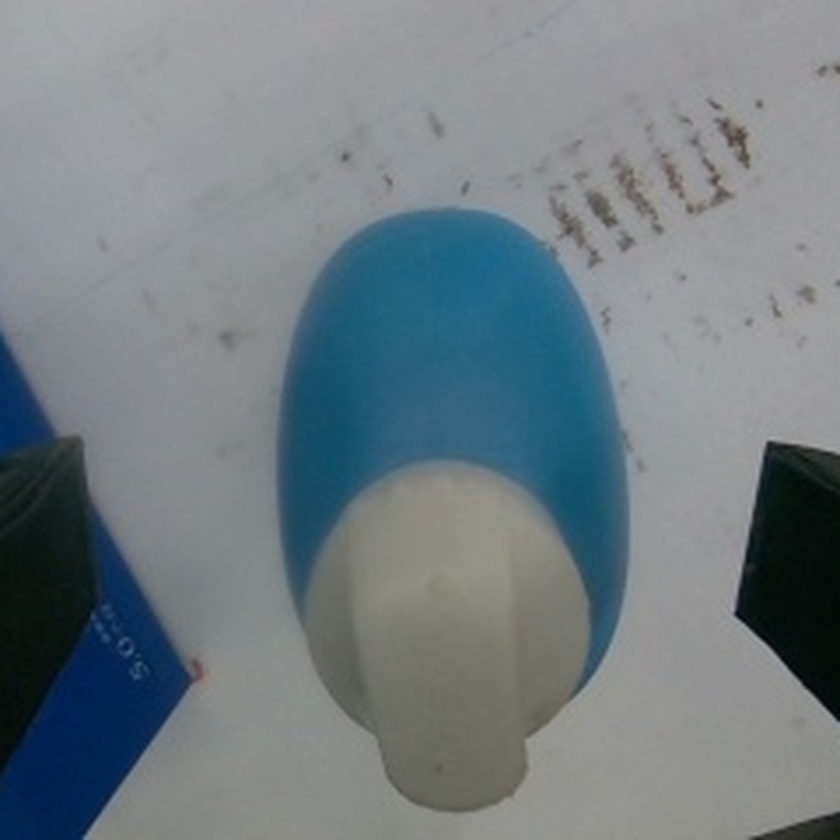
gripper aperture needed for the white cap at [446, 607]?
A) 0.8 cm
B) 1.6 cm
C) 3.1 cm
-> C
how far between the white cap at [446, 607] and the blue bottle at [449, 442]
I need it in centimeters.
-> 2.5 cm.
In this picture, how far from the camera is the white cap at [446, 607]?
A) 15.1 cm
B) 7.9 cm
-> B
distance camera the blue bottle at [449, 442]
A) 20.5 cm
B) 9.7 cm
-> B
